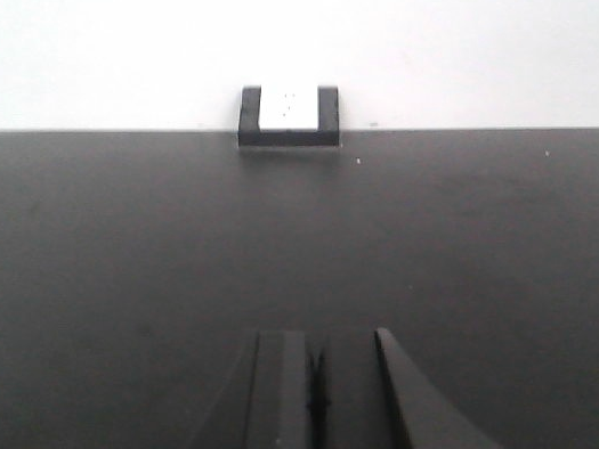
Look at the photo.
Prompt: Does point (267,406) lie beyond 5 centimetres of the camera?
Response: yes

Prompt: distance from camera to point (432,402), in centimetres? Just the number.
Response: 8.9

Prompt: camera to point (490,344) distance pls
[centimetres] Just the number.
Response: 39.7

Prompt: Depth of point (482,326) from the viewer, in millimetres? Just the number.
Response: 416

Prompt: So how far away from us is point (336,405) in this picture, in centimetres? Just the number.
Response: 9.2

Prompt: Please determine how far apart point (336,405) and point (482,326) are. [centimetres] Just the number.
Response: 35.2

